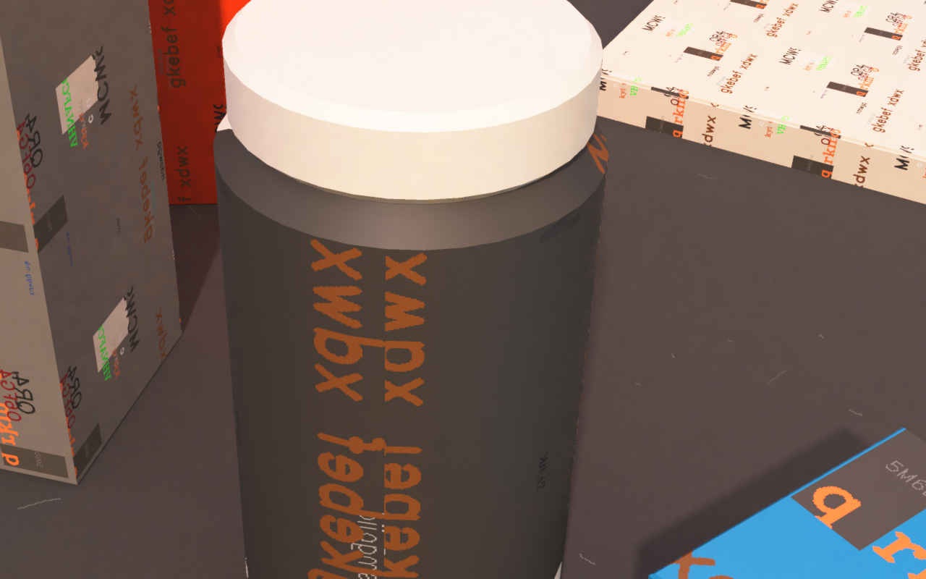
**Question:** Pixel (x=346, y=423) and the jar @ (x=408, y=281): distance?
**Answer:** Roughly 1.2 inches.

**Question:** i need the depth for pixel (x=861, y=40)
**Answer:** Roughly 19.6 inches.

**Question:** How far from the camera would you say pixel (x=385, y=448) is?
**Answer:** Roughly 8.7 inches.

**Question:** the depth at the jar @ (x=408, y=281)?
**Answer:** Roughly 8.0 inches.

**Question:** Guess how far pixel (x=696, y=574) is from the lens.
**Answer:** Roughly 9.2 inches.

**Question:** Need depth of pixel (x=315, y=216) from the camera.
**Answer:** Roughly 8.0 inches.

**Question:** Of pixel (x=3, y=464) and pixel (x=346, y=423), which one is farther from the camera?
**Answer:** Pixel (x=3, y=464).

